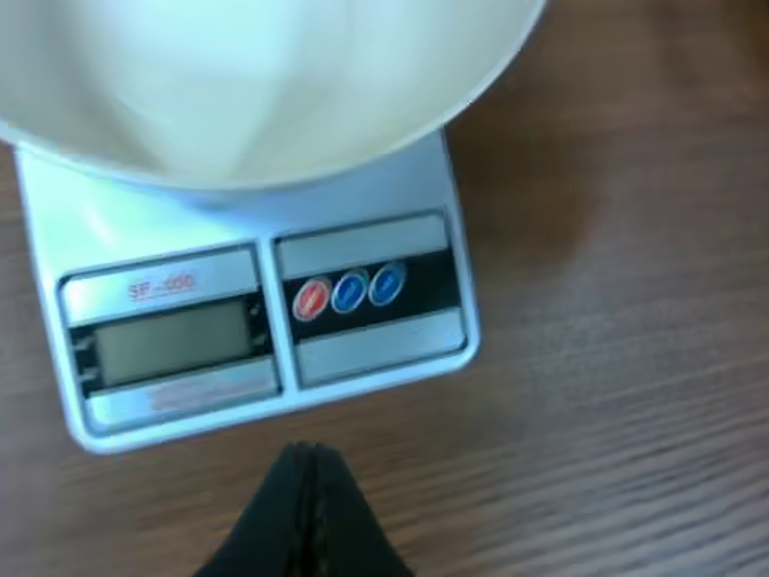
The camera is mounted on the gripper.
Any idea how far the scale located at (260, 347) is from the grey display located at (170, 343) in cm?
3.1

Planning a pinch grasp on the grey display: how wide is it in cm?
2.0

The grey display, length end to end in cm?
5.1

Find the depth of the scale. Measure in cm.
18.5

